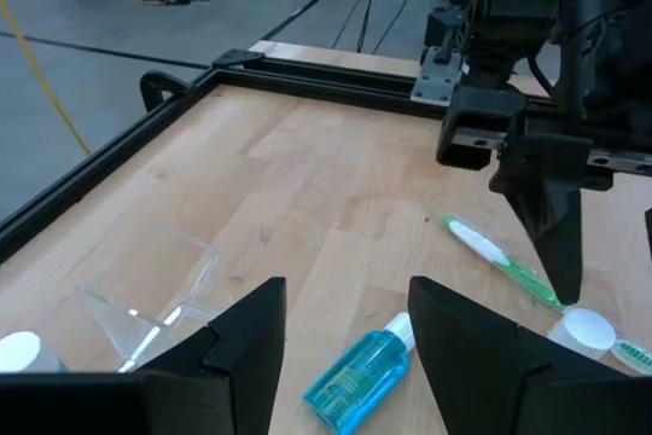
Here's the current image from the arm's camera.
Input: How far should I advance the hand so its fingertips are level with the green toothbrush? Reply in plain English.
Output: Around 0.189 metres forward.
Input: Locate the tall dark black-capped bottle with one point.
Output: I can't tell, because I don't see any tall dark black-capped bottle.
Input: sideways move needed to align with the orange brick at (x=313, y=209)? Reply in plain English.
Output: This photo doesn't show any orange brick.
